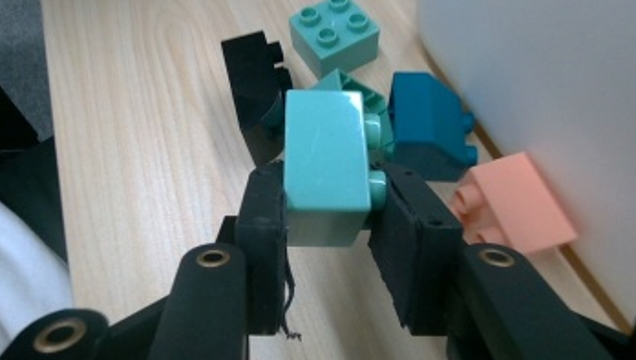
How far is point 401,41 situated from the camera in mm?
201

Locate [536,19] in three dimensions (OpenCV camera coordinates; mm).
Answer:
(61, -45, 112)

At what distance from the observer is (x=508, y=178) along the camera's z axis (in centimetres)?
13.3

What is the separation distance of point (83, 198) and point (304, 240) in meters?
0.12

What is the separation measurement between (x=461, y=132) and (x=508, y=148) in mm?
18

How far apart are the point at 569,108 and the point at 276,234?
9.3cm

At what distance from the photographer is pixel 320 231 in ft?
0.32

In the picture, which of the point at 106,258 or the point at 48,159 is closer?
the point at 106,258

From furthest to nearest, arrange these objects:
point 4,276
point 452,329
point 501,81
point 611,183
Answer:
point 4,276
point 501,81
point 611,183
point 452,329

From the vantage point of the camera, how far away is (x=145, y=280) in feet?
0.51

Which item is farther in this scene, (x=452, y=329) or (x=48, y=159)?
(x=48, y=159)

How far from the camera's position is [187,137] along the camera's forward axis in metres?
0.18

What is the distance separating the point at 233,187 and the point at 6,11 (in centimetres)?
145.5

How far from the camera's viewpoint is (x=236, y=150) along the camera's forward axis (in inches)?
7.04

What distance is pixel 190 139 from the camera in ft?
0.60

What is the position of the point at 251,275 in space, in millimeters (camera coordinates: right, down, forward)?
(-12, 18, 73)

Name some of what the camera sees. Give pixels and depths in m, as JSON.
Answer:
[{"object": "dark teal brick", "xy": [426, 117], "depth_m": 0.146}, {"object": "black brick", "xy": [251, 66], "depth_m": 0.159}, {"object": "pink brick", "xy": [516, 203], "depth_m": 0.129}, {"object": "light teal brick", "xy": [324, 163], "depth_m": 0.093}, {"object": "mint four-stud brick", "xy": [333, 33], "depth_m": 0.177}]

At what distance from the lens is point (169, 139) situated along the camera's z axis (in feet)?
0.60
